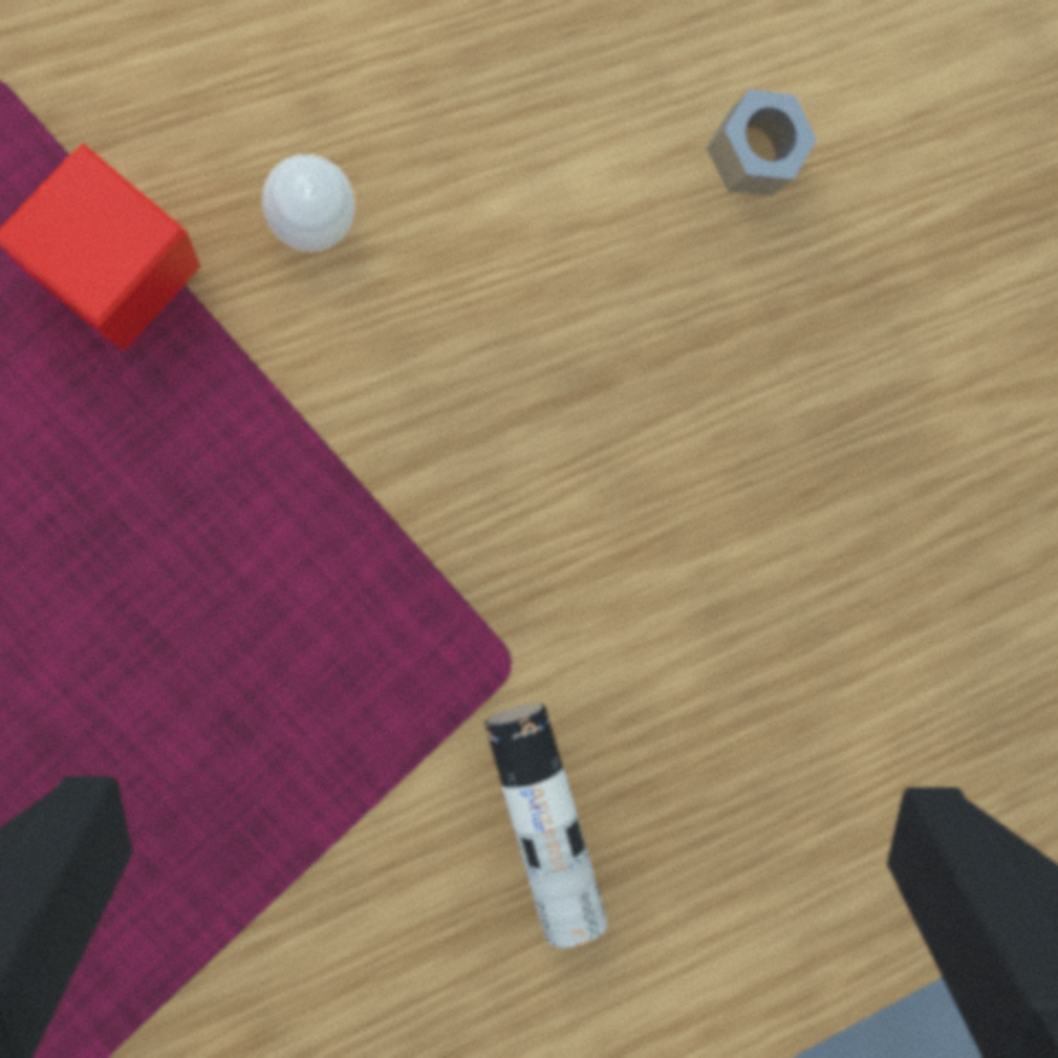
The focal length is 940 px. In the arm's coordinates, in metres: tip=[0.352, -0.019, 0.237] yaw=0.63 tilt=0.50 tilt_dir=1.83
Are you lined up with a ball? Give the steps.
Ball: pixel (309, 203)
Going straight down, the gripper lands at: (387, 655)
Error right in the picture ≈ -0.024 m
Error up in the picture ≈ 0.120 m
Picture right, in the arm's axes = (cos(yaw), sin(yaw)) = (cos(0.63), sin(0.63)) = (0.808, 0.589)
Picture up, in the arm's axes = (-sin(yaw), cos(yaw)) = (-0.589, 0.808)
Move = error right × picture right + error up × picture up = -0.024 × (0.808, 0.589) + 0.120 × (-0.589, 0.808) = (-0.090, 0.083) m
New position = tip + move = (0.352, -0.019) + (-0.090, 0.083) = (0.262, 0.064) m
Distance to move = √((-0.090)² + 0.083²) = 0.122 m
Lined up (within 0.02 m)? 0.122 ≥ 0.02, so no
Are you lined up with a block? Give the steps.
Block: pixel (100, 247)
Going straight down, the gripper lands at: (387, 655)
Error right in the picture ≈ -0.073 m
Error up in the picture ≈ 0.102 m
Picture right, in the arm's axes = (cos(yaw), sin(yaw)) = (cos(0.63), sin(0.63)) = (0.808, 0.589)
Picture up, in the arm's axes = (-sin(yaw), cos(yaw)) = (-0.589, 0.808)
Move = error right × picture right + error up × picture up = -0.073 × (0.808, 0.589) + 0.102 × (-0.589, 0.808) = (-0.119, 0.039) m
New position = tip + move = (0.352, -0.019) + (-0.119, 0.039) = (0.233, 0.020) m
Distance to move = √((-0.119)² + 0.039²) = 0.125 m
Lined up (within 0.02 m)? 0.125 ≥ 0.02, so no
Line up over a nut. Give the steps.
Nut: pixel (781, 133)
Going straight down, the gripper lands at: (387, 655)
Error right in the picture ≈ 0.119 m
Error up in the picture ≈ 0.160 m
Picture right, in the arm's axes = (cos(yaw), sin(yaw)) = (cos(0.63), sin(0.63)) = (0.808, 0.589)
Picture up, in the arm's axes = (-sin(yaw), cos(yaw)) = (-0.589, 0.808)
Move = error right × picture right + error up × picture up = 0.119 × (0.808, 0.589) + 0.160 × (-0.589, 0.808) = (0.002, 0.199) m
New position = tip + move = (0.352, -0.019) + (0.002, 0.199) = (0.354, 0.180) m
Distance to move = √(0.002² + 0.199²) = 0.199 m
Already lined up (within 0.02 m)? 0.199 ≥ 0.02, so no
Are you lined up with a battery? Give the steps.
Battery: pixel (545, 825)
Going straight down, the gripper lands at: (387, 655)
Error right in the picture ≈ 0.042 m
Error up in the picture ≈ -0.046 m
Picture right, in the arm's axes = (cos(yaw), sin(yaw)) = (cos(0.63), sin(0.63)) = (0.808, 0.589)
Picture up, in the arm's axes = (-sin(yaw), cos(yaw)) = (-0.589, 0.808)
Move = error right × picture right + error up × picture up = 0.042 × (0.808, 0.589) + (-0.046) × (-0.589, 0.808) = (0.061, -0.012) m
New position = tip + move = (0.352, -0.019) + (0.061, -0.012) = (0.413, -0.031) m
Distance to move = √(0.061² + (-0.012)²) = 0.062 m
Lined up (within 0.02 m)? 0.062 ≥ 0.02, so no
